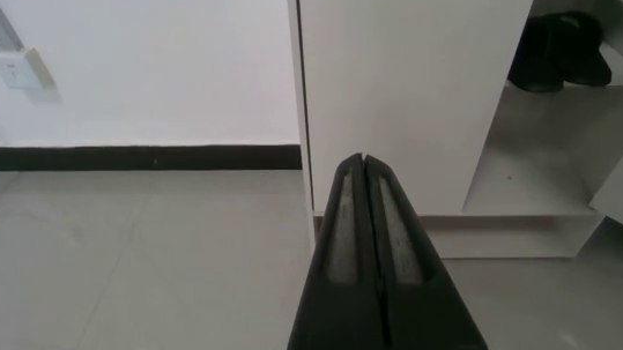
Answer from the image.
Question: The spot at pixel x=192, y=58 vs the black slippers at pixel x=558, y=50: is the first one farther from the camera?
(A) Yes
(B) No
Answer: (A) Yes

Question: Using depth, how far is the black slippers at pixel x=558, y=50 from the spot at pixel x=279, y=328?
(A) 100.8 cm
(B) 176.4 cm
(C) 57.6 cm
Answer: (C) 57.6 cm

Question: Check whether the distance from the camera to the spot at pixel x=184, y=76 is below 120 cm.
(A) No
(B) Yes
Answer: (B) Yes

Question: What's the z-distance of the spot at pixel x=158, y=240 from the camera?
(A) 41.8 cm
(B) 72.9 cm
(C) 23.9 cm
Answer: (B) 72.9 cm

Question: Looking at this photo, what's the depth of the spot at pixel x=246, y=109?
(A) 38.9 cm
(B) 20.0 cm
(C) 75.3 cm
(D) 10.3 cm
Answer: (C) 75.3 cm

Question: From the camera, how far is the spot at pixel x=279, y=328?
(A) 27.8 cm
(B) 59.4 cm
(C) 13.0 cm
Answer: (B) 59.4 cm

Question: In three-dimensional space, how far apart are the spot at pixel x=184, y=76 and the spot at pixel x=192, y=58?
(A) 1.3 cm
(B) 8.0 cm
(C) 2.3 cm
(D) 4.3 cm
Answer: (D) 4.3 cm

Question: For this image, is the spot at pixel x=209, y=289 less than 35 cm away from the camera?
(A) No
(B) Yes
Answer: (A) No

